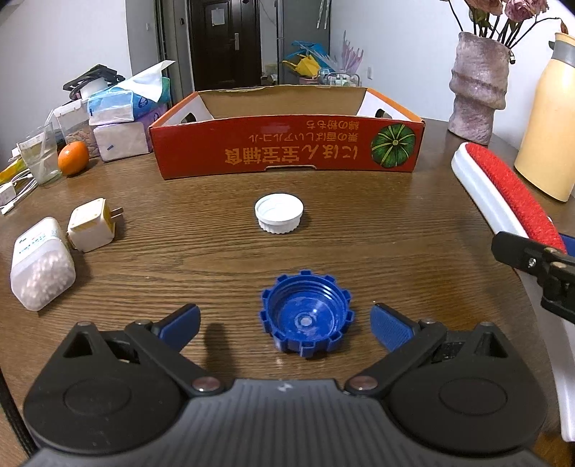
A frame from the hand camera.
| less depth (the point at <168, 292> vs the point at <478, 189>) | The point at <478, 189> |
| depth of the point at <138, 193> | 11 inches |
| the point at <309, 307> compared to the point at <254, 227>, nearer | The point at <309, 307> |
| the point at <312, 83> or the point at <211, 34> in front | The point at <312, 83> |
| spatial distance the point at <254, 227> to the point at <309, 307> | 4 inches |
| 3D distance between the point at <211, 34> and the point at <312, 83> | 104 inches |
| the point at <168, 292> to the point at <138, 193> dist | 7 inches |
